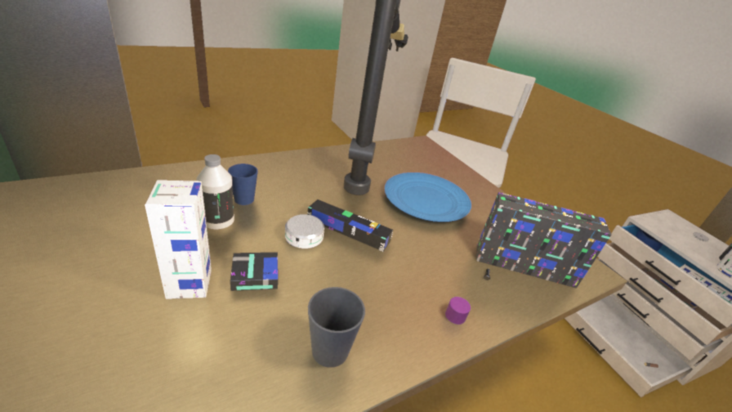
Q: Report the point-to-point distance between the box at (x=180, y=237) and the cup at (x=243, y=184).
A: Just about 11.8 inches.
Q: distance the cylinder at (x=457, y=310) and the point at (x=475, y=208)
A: The distance is about 16.9 inches.
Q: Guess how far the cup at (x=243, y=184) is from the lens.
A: I'd say 34.8 inches.
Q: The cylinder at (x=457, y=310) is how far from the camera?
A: Somewhere near 27.7 inches.
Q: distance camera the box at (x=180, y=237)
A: It's about 23.7 inches away.
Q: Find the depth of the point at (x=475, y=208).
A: I'd say 41.9 inches.
